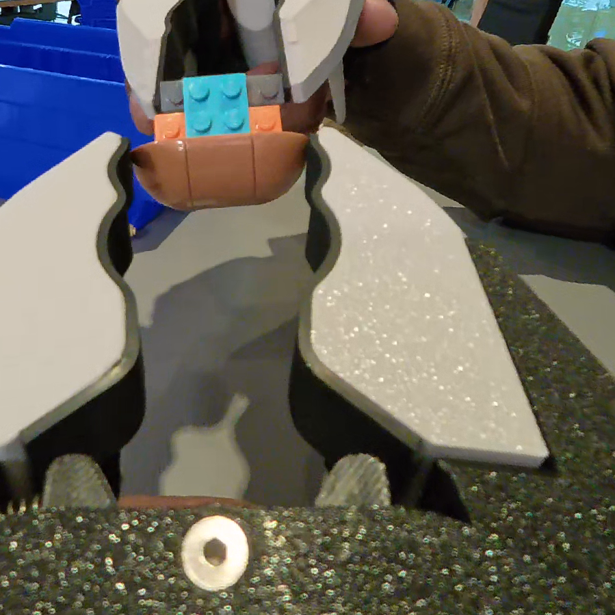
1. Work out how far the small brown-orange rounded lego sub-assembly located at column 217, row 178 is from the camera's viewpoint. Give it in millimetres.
129
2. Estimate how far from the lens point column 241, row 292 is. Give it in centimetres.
31.7
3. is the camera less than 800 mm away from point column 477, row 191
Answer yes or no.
Yes.
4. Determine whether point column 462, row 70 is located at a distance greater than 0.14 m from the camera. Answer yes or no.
Yes.
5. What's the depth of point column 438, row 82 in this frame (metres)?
0.312
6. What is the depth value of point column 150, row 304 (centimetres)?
29.3
